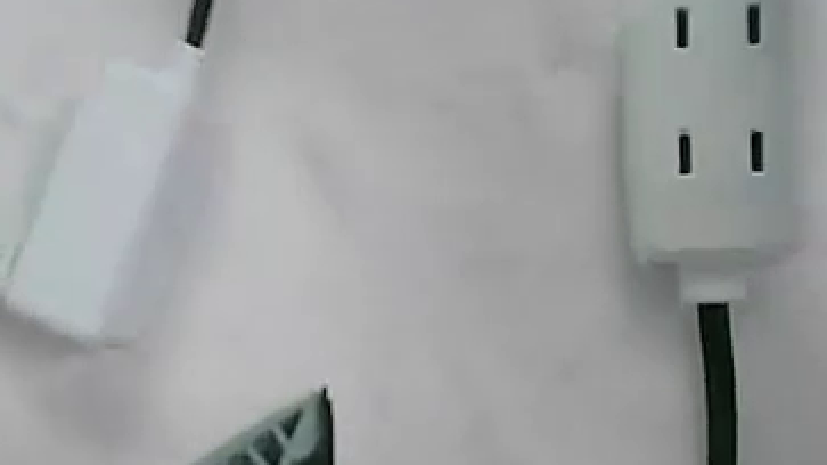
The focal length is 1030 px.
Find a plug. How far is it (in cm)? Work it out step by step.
Location: (707, 110)
Opposite edges: (622, 145), (791, 141)
Span in pixels = √((791 - 622)² + (145 - 141)²) = 169 px
True span ≈ 3.0 cm
Distance from the camera = focal length · true span / span in pixels = 1030 · 3.0 / 169 = 18.3 cm
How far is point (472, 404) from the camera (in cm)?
19.7
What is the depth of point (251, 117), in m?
0.210
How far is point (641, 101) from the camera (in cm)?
19.4
